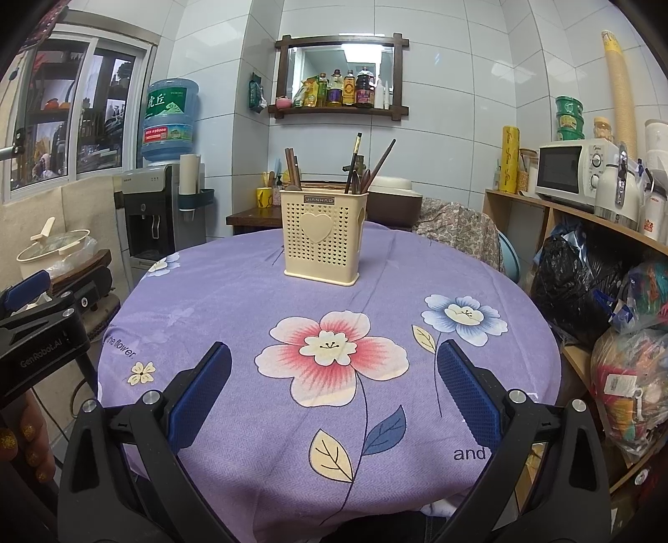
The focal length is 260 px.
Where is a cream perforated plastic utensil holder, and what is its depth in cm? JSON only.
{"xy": [323, 223], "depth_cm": 41.2}
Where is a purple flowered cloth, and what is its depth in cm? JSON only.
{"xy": [332, 421], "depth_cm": 19.0}
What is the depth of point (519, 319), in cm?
33.5
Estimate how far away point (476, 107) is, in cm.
109.0
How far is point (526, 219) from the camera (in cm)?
107.0
